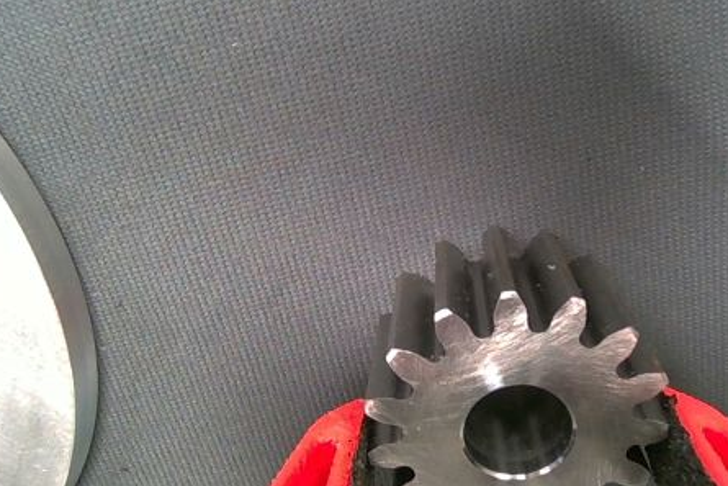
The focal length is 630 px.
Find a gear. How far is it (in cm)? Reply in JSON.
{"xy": [522, 416], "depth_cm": 9.3}
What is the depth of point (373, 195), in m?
0.097
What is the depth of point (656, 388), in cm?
8.2
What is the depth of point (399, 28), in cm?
8.8
